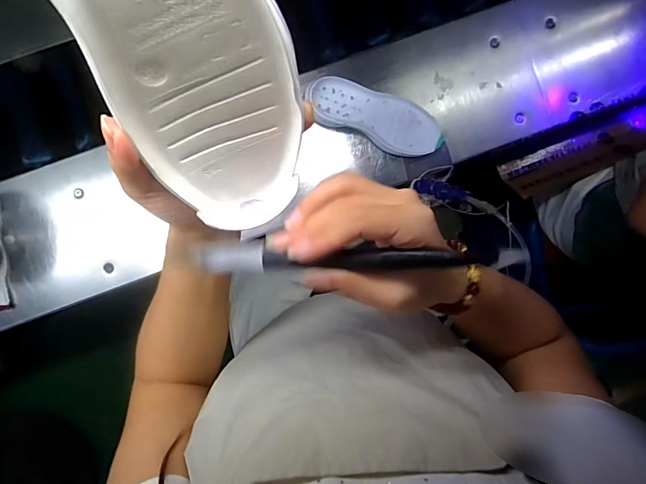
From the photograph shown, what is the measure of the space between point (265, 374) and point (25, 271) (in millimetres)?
531

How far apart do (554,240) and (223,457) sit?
0.847m

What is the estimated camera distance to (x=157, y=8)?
0.163 meters

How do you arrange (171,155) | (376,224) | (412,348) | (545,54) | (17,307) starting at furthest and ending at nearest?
(545,54) > (17,307) > (412,348) > (171,155) > (376,224)

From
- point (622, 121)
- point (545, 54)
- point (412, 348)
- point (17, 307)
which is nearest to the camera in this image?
point (412, 348)

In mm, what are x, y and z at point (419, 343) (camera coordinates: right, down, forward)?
(72, 76, 291)

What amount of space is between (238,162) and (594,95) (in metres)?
0.697

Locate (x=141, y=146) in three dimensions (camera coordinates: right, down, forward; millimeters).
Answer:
(-92, -48, 196)

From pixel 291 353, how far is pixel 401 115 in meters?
0.477

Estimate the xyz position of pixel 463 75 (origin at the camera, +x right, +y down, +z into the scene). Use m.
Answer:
(0.235, -0.280, 0.653)

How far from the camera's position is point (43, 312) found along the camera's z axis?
0.611 meters

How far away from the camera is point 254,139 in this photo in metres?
0.229

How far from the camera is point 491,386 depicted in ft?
0.841

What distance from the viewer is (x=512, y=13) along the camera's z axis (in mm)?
655

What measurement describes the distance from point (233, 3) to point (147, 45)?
1.67 inches

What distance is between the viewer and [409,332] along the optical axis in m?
0.305

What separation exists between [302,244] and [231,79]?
0.301ft

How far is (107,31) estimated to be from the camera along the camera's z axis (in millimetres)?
161

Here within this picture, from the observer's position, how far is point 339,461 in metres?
0.209

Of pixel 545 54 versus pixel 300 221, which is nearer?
pixel 300 221

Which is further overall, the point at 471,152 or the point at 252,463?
the point at 471,152

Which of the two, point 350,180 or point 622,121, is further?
point 622,121

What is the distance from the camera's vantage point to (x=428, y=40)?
64.4cm
